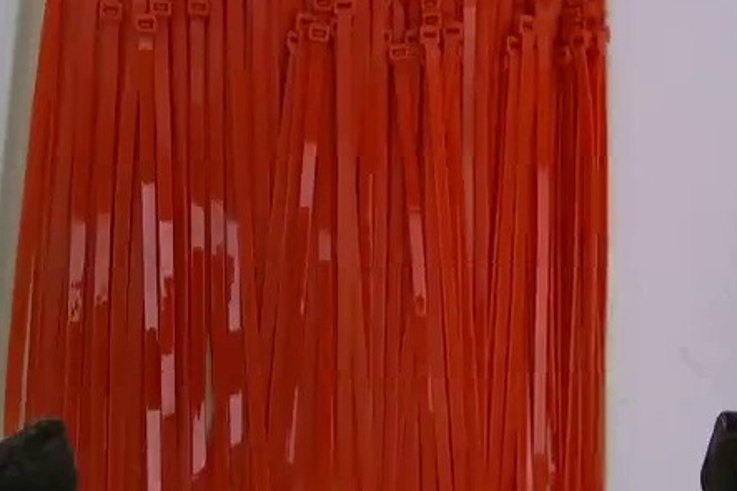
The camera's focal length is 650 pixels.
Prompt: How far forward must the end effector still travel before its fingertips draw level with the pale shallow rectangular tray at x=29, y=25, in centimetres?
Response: 20.1 cm

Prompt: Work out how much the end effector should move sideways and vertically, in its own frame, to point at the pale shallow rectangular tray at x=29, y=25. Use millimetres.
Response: Left 148 mm and up 27 mm

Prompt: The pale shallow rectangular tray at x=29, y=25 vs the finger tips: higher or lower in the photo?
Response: Higher

